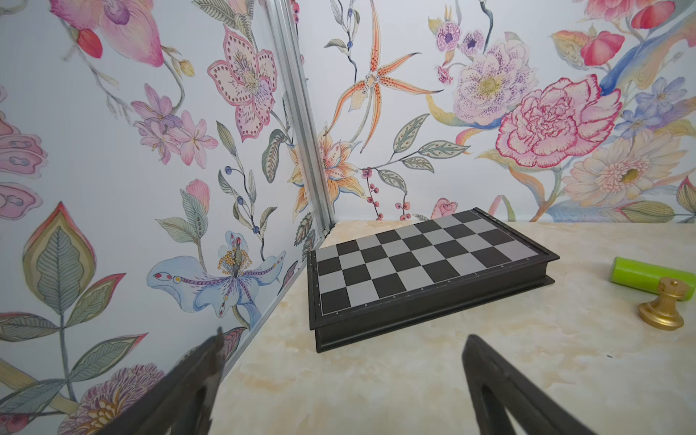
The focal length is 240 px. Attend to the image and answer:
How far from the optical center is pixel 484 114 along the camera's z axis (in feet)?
1.391

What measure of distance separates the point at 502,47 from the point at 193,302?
0.572 m

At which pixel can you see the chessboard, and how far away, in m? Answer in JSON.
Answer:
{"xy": [414, 263], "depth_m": 0.344}

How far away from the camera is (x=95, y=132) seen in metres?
0.237

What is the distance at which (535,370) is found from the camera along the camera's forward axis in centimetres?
23.2

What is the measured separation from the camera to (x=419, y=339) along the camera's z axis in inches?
11.12

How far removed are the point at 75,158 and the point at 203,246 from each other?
15.5 cm

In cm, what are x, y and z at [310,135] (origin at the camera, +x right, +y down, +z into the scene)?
(-7.4, -15.7, 53.1)

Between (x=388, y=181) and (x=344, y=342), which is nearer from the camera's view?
(x=344, y=342)

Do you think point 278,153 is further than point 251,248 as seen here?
Yes

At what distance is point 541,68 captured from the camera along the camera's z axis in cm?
37.5

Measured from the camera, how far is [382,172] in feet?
1.747

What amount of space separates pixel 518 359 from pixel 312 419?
21.1cm

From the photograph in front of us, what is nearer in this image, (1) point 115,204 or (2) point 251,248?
(1) point 115,204

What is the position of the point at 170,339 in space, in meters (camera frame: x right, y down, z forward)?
(-0.211, 0.145, 0.295)

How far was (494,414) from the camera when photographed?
0.265 ft

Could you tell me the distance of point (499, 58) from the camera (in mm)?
387

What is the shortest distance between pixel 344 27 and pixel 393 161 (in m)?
0.248
